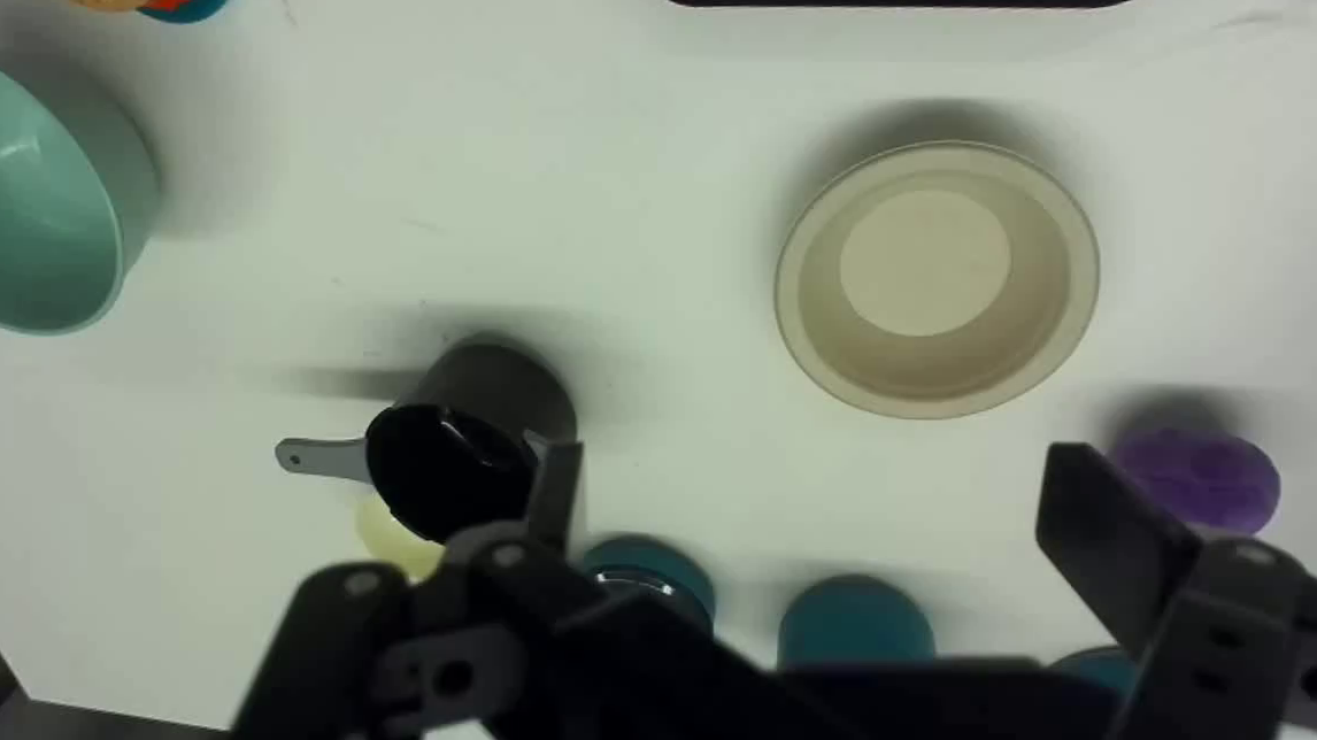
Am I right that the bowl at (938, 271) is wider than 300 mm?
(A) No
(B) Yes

A

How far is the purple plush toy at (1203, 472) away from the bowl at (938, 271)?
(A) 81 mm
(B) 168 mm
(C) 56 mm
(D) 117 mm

B

